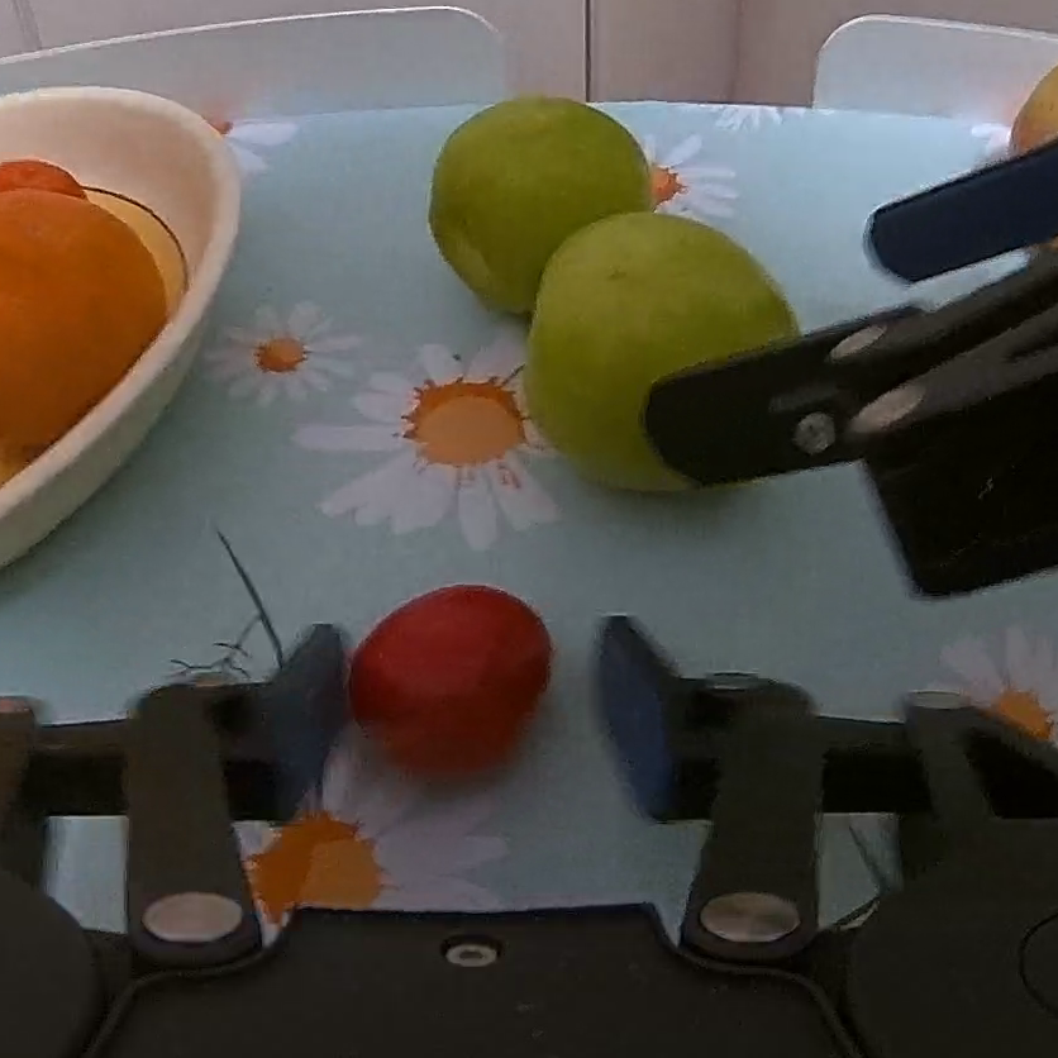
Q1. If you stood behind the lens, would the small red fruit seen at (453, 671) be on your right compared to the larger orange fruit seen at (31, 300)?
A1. yes

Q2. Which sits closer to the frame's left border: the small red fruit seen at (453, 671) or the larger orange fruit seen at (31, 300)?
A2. the larger orange fruit

